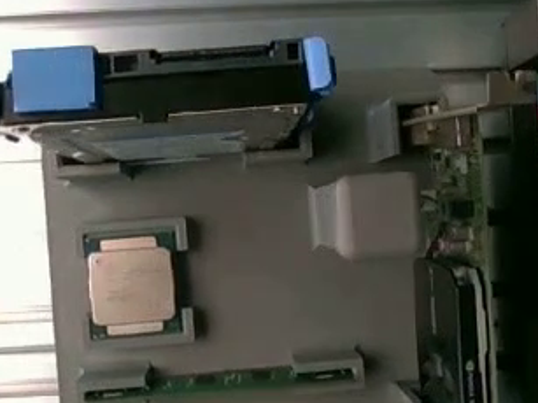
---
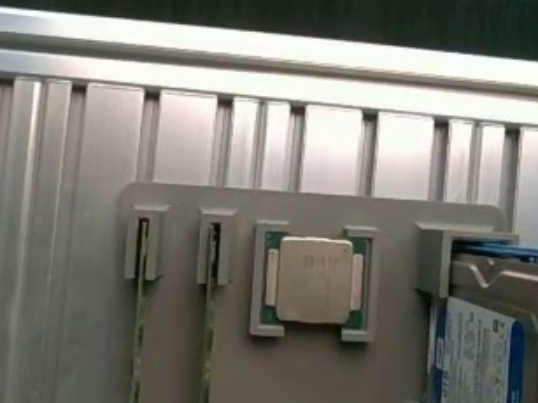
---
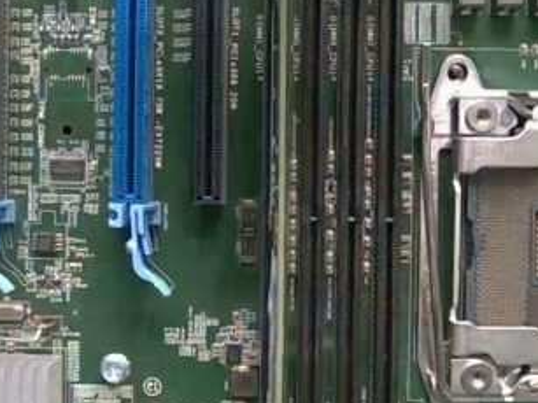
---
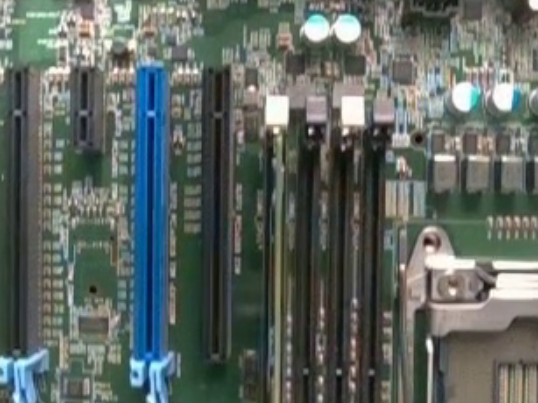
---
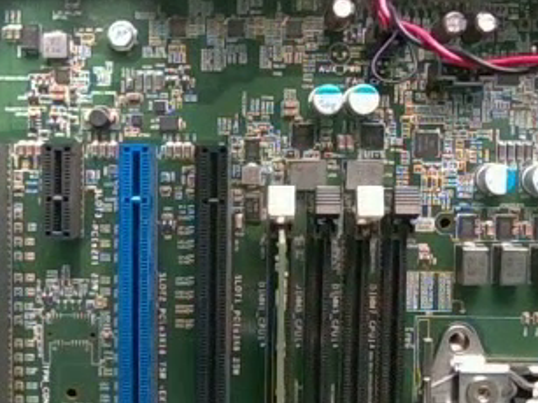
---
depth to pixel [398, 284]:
19.2 centimetres
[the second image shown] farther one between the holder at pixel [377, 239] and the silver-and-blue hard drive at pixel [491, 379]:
the holder
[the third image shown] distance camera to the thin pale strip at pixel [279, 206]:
19.0 centimetres
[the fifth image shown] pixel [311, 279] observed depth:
19.3 centimetres
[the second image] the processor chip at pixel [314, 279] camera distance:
35.4 centimetres
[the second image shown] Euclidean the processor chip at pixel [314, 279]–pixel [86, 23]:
18.5 centimetres
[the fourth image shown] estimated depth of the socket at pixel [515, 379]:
22.3 centimetres
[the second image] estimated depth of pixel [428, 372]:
35.9 centimetres
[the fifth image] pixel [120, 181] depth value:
18.5 centimetres
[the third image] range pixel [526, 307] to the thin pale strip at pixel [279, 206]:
7.4 centimetres
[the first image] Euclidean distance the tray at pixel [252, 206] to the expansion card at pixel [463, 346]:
13.0 centimetres
